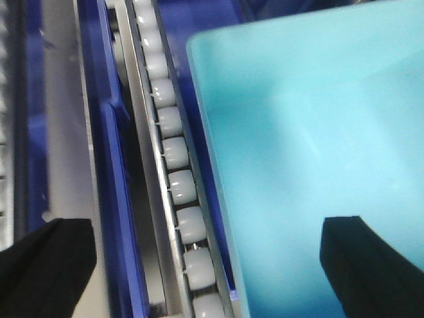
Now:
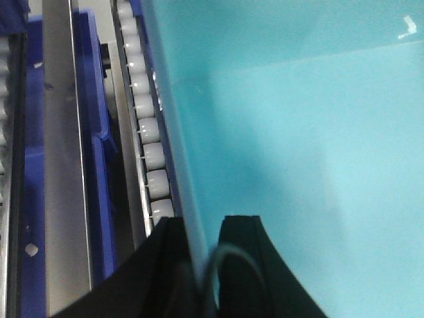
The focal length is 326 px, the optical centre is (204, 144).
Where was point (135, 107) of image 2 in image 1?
[147, 65]
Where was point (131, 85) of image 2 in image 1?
[142, 41]
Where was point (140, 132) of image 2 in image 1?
[153, 92]
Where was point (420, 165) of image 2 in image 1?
out of view
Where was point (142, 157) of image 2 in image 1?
[157, 120]
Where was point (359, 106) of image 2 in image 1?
out of view
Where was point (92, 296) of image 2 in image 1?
on the gripper
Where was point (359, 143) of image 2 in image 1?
out of view
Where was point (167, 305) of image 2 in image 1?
on the gripper
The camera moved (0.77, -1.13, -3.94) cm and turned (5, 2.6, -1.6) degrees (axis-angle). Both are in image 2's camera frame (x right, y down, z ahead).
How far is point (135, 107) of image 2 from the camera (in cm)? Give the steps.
Same point in image 1: (147, 65)
Lens distortion: small
With the camera's turn undone = (147, 65) rotated by (-5, -2.6, 1.6) degrees = (135, 92)
Shift in y = 92 - 107 = -15 px
Pixels from centre = 92 - 144 = -52 px
Depth = (focal length * move down - pixels from centre * move ahead) / shift = (326 * (-1.13) - (-52) * (-3.94)) / (-15) = (-368.38 - 204.88) / (-15) = -573.26 / (-15) = 38.2 cm
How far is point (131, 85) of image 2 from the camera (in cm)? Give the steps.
Same point in image 1: (142, 41)
Lens distortion: small
With the camera's turn undone = (142, 41) rotated by (-5, -2.6, 1.6) degrees = (131, 69)
Shift in y = 69 - 85 = -16 px
Pixels from centre = 69 - 144 = -75 px
Depth = (focal length * move down - pixels from centre * move ahead) / shift = (326 * (-1.13) - (-75) * (-3.94)) / (-16) = (-368.38 - 295.5) / (-16) = -663.88 / (-16) = 41.5 cm
